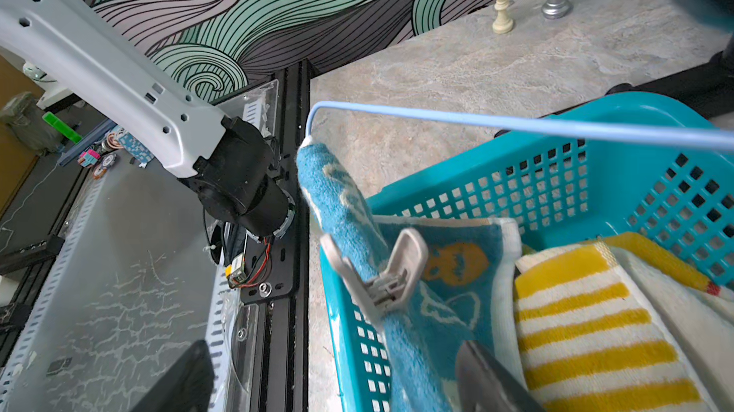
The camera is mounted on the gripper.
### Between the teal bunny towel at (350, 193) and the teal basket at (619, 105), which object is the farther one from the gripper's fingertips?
the teal basket

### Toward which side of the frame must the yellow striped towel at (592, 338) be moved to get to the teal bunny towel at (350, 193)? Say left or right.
left

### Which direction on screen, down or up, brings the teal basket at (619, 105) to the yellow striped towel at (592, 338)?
down

